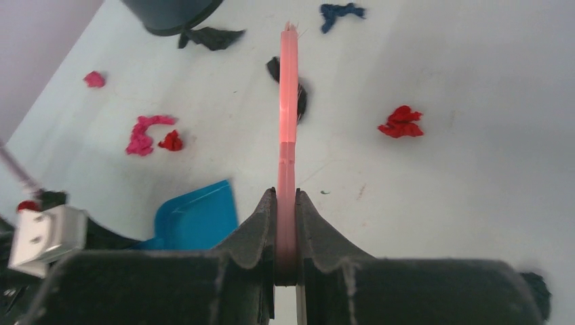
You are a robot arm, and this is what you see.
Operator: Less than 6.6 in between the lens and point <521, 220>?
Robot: No
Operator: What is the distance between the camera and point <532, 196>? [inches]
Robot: 11.8 in
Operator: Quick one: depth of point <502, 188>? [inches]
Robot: 12.2 in
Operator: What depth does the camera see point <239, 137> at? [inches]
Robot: 17.7 in
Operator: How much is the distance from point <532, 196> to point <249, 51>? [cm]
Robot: 44.9 cm
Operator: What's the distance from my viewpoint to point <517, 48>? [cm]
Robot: 36.0 cm
